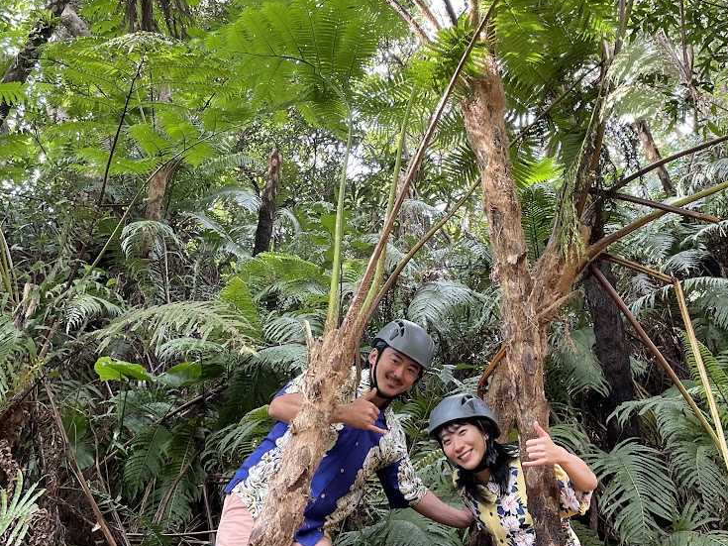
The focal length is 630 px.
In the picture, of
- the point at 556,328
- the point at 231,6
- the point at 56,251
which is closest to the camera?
the point at 556,328

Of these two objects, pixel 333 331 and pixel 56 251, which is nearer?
pixel 333 331

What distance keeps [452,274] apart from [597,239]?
7.67 feet

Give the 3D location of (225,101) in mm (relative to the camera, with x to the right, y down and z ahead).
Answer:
(-604, -753, 2844)

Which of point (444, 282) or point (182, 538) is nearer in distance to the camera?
point (182, 538)

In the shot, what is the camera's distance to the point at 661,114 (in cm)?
325

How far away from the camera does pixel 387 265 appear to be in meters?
3.78

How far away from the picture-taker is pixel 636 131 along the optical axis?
4526 millimetres

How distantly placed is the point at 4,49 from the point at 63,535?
6.90 ft

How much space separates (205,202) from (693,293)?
3.70 meters

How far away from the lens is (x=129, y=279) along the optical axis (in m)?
4.09

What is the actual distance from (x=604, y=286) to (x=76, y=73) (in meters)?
2.28

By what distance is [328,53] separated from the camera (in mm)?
2285

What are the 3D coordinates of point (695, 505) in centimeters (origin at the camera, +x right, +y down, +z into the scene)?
(132, 93, 242)

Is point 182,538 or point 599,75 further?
point 182,538

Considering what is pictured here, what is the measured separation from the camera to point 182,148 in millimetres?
3127

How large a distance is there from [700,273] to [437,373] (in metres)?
2.39

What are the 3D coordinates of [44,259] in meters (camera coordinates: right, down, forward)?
(-1.94, -0.08, 4.01)

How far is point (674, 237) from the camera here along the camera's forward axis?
4378 millimetres

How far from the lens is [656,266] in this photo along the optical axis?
13.6ft

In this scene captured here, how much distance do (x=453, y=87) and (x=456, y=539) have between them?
1714mm

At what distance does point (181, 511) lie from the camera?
2.62 meters

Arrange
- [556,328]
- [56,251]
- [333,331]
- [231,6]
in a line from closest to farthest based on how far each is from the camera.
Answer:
[333,331] → [556,328] → [56,251] → [231,6]
